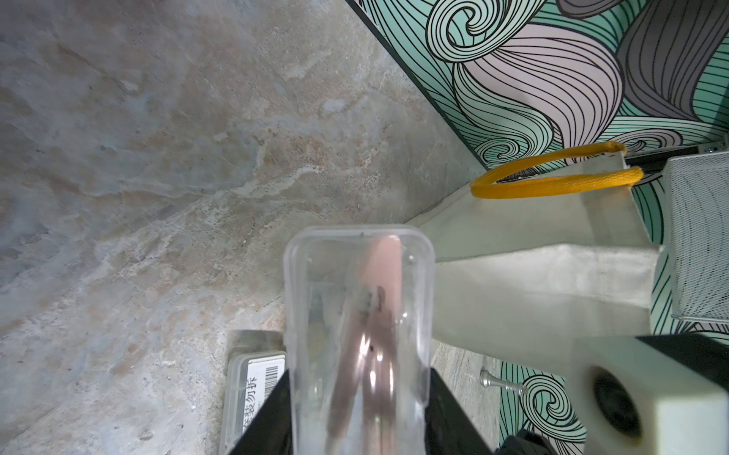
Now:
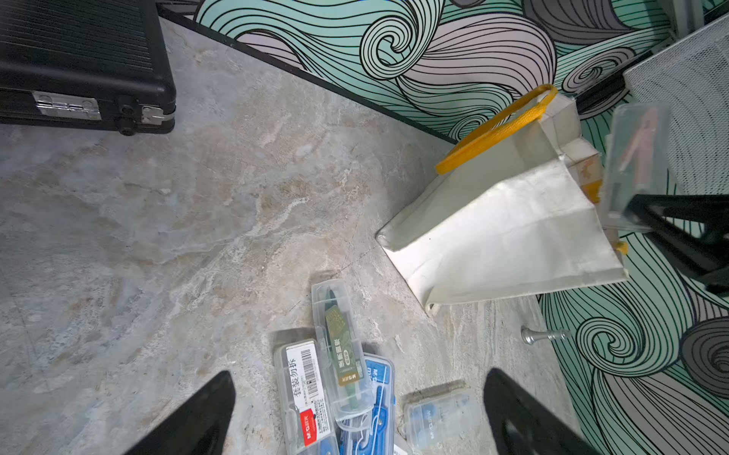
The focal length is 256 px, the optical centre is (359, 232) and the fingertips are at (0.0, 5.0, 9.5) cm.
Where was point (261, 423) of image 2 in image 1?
[189, 450]
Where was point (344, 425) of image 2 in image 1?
out of view
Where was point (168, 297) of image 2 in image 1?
[93, 250]
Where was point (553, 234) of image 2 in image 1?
[587, 317]
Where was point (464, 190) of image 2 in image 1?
[500, 226]
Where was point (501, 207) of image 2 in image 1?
[542, 266]
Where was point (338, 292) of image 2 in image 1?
[327, 300]
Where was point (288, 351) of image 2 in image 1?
[251, 365]
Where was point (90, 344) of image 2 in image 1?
out of view
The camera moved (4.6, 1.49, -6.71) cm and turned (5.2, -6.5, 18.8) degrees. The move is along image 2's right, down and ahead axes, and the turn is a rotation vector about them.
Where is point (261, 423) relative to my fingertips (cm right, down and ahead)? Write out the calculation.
Match in image 1: (189, 450)
Lens distortion: small
With the camera's turn undone = (189, 450) rotated by (-5.2, 6.5, -18.8) degrees = (298, 522)
Disparity in y = 522 − 423 = 99 px
Pixels from centre = 522 − 232 = 290 px
Depth = (focal length × move down − pixels from centre × move ahead) / disparity = (256 × 1.49 − 290 × (-6.71)) / 99 = (381.44 − (-1945.9)) / 99 = 2327.34 / 99 = 23.5 cm
Right of the camera ≈ -9.0 cm
Down from the camera ≈ 16.5 cm
Offset = (right, down, depth) − fingertips = (-9.0, 16.5, 23.5) − (0.0, 5.0, 9.5) = (-9.0, 11.5, 14.0) cm
Between the fingers? no
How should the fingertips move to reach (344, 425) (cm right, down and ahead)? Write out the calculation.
Match in image 1: out of view, so can't triangulate
Depth by eye ≈ 24.8 cm
Right of the camera ≈ -1.5 cm
Down from the camera ≈ 17.6 cm
Offset = (right, down, depth) − fingertips = (-1.5, 17.6, 24.8) − (0.0, 5.0, 9.5) = (-1.5, 12.6, 15.3) cm
Between the fingers? no
